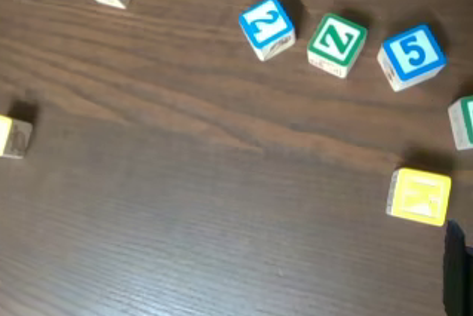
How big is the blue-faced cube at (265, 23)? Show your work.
True size: about 3.7 cm
Opposite edges: (255, 6), (281, 51)
Size in pixels = sqrt((281 - 255)^2 + (51 - 6)^2) = 52 px
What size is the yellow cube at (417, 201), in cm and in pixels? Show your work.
True size: about 3.0 cm
Opposite edges: (414, 219), (423, 171)
Size in pixels = sqrt((423 - 414)^2 + (219 - 171)^2) = 49 px
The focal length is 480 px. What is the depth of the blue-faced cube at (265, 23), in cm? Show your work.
Depth = focal length * true size / size in pixels = 480 * 3.7 / 52 = 34.2 cm
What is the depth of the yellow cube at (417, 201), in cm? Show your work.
Depth = focal length * true size / size in pixels = 480 * 3.0 / 49 = 29.4 cm
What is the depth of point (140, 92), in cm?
38.6
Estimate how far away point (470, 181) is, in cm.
31.5
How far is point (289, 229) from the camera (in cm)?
34.1
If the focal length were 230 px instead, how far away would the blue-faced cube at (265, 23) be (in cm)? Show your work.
Depth = focal length * true size / size in pixels = 230 * 3.7 / 52 = 16.4 cm
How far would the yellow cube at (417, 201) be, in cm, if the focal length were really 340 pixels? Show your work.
Depth = focal length * true size / size in pixels = 340 * 3.0 / 49 = 20.8 cm
